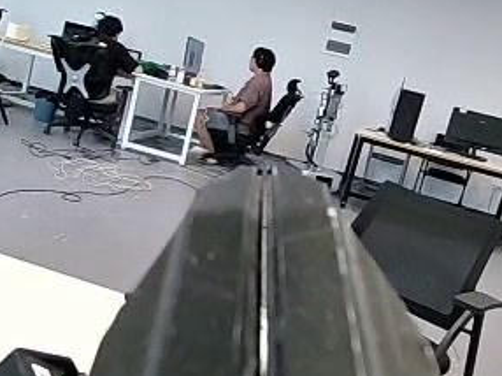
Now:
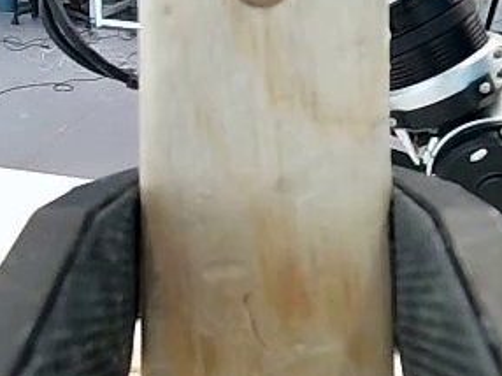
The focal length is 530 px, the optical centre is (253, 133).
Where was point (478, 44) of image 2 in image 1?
moved
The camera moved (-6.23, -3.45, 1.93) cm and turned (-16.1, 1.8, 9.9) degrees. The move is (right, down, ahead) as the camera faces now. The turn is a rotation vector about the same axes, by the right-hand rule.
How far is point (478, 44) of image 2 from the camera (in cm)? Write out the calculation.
Match in image 1: it moved, so can't triangulate
Estimated depth ~ 26.6 cm
